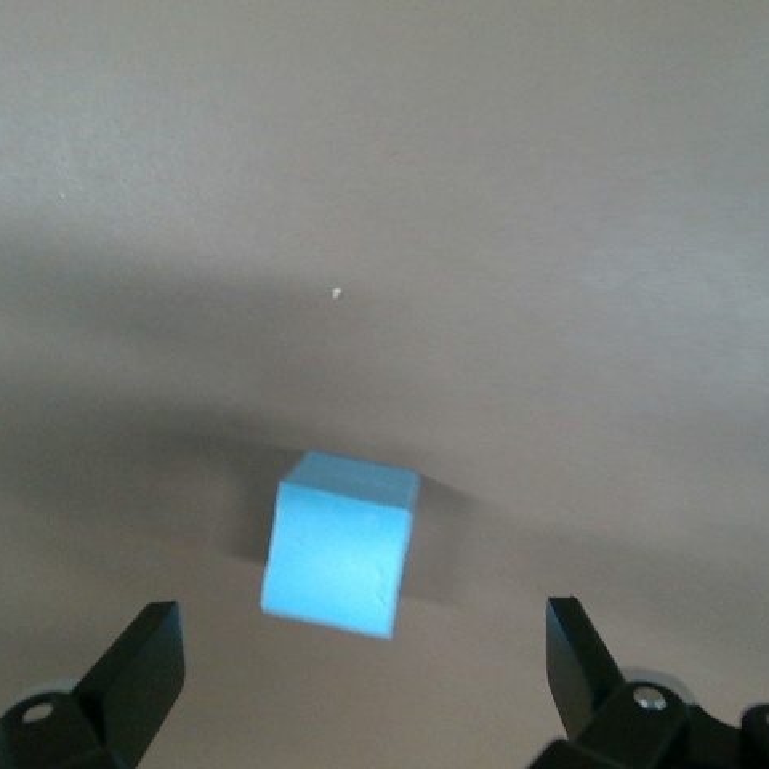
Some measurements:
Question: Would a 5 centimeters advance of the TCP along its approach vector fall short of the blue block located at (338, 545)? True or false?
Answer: True

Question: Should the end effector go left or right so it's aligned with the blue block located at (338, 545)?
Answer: Left

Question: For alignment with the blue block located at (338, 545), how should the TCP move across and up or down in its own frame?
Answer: Left 1.8 centimeters, down 2.2 centimeters

